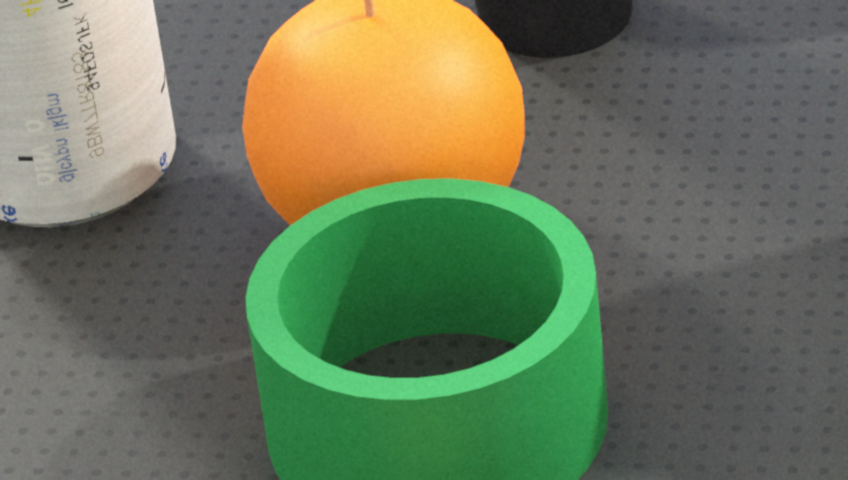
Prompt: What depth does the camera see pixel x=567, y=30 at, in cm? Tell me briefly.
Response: Estimated at 117.0 cm.

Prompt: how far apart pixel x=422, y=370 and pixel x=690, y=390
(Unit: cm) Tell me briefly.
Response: The distance is about 7.5 cm.

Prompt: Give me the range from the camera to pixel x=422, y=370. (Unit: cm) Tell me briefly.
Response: Its depth is about 106.6 cm.

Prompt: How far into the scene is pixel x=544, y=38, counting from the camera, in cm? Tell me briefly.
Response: Its depth is about 117.2 cm.

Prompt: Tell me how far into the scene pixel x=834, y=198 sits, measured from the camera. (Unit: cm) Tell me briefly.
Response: Close to 110.9 cm.

